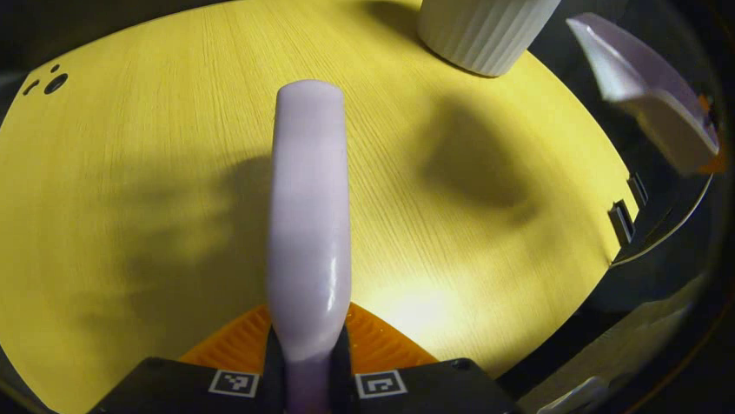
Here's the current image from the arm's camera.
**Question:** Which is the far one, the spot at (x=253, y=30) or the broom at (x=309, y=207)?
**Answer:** the spot at (x=253, y=30)

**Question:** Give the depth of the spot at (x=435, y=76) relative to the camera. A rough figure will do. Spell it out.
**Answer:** fourteen inches

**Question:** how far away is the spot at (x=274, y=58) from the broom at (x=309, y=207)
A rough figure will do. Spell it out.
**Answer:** eleven inches

